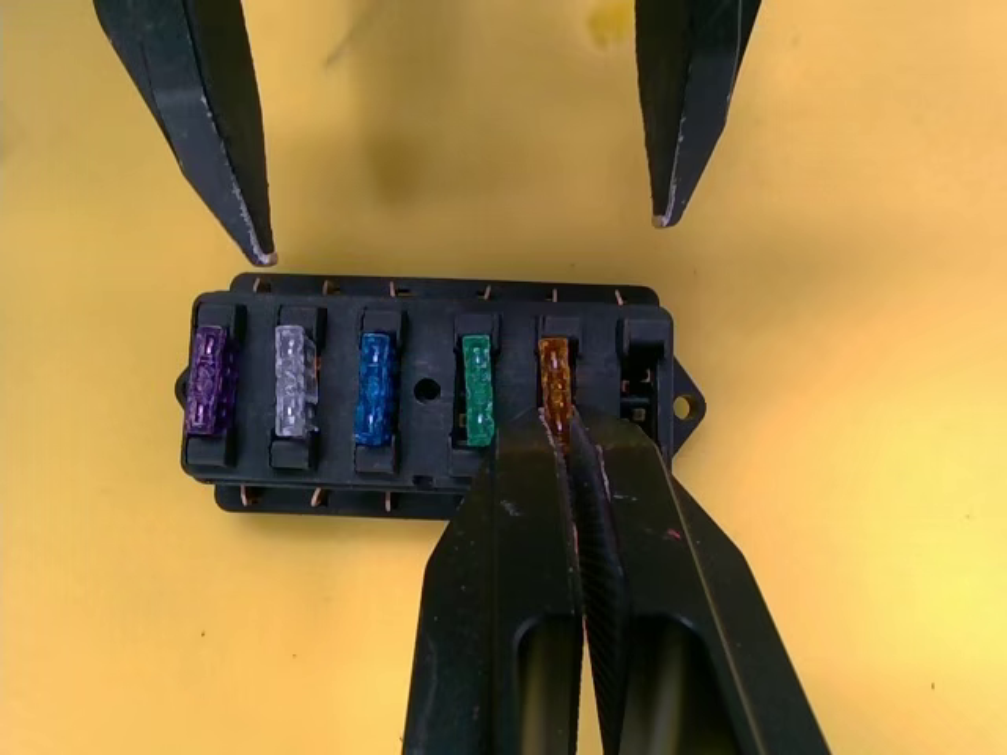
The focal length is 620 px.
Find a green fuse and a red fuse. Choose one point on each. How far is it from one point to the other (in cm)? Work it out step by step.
Green fuse: at (480, 425), depth ≈ 10.6 cm
Red fuse: at (554, 349), depth ≈ 10.7 cm
Gap in the image plane ≈ 1.8 cm
Depth gap = 10.7 - 10.6 = 0.1 cm
Straight-line distance = √(gap in the image plane² + depth gap²) = √(1.8² + 0.1²) = 1.8 cm
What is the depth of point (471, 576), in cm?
6.2
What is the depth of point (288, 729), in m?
0.13
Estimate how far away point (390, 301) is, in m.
0.11
